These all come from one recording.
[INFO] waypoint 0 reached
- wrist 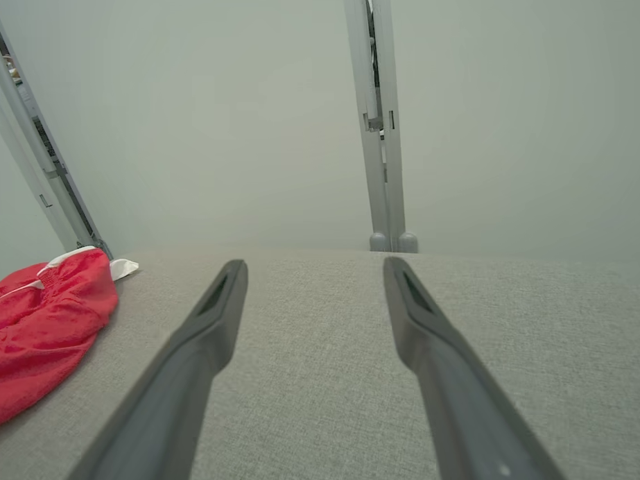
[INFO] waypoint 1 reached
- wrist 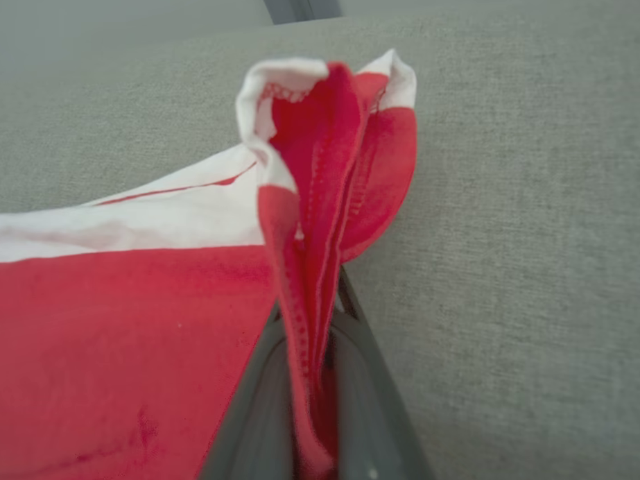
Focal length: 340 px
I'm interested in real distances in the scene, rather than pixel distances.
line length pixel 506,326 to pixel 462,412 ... 3.0 cm
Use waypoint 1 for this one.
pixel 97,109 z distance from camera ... 23.2 cm
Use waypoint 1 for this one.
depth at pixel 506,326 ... 11.1 cm
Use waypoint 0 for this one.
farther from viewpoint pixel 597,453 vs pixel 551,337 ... pixel 551,337
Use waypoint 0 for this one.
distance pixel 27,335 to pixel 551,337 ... 47.2 cm
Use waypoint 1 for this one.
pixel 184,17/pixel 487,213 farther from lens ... pixel 184,17
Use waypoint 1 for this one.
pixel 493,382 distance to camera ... 10.6 cm
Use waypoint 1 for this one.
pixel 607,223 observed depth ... 11.6 cm
